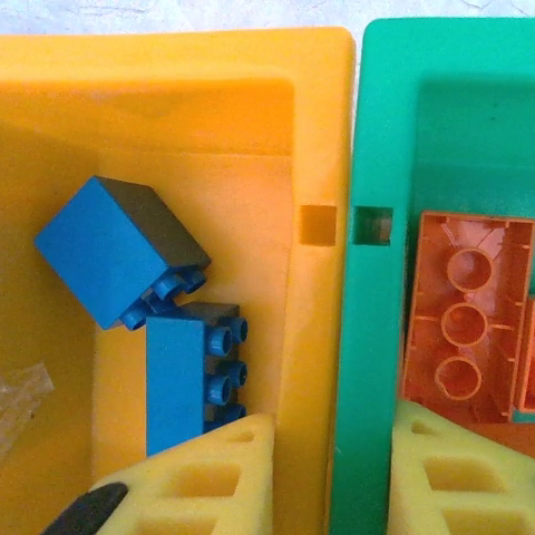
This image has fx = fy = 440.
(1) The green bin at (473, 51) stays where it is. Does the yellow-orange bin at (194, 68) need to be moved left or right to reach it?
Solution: right
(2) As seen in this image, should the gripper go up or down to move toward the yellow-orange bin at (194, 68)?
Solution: up
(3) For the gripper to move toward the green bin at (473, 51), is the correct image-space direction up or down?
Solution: up
